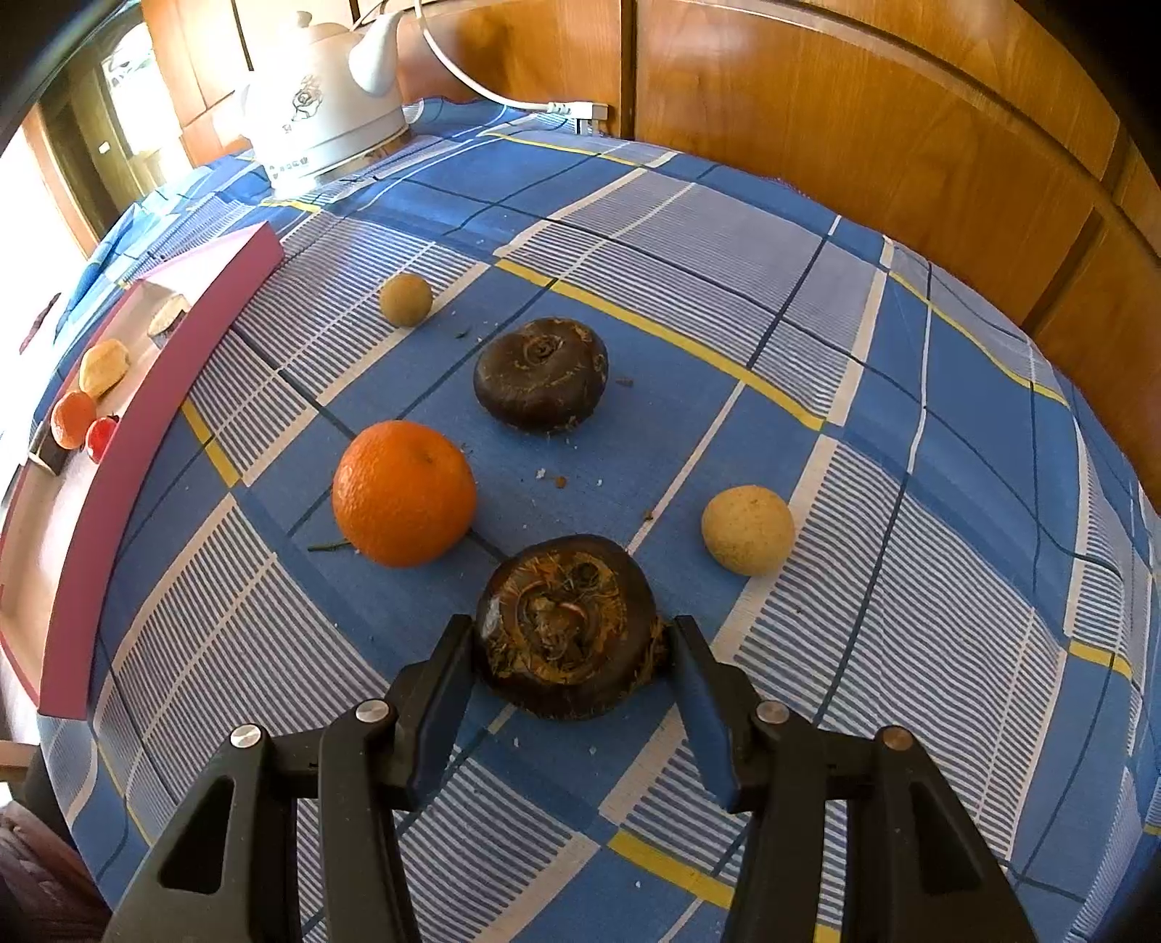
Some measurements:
**Question:** Depth of the pale yellow round fruit at pixel (405, 296) from the viewer?
Options: 16 centimeters | 8 centimeters
**Answer:** 16 centimeters

**Question:** Across, is the dark fruit at pixel (542, 374) bigger than 2 centimeters?
Options: No | Yes
**Answer:** Yes

**Question:** Please tell me the depth of the orange at pixel (405, 486) as seen from the camera.
Options: 20 centimeters | 11 centimeters
**Answer:** 11 centimeters

**Question:** What's the spatial distance between the orange at pixel (405, 486) and the dark fruit at pixel (542, 374)?
Options: 6 centimeters | 11 centimeters
**Answer:** 6 centimeters

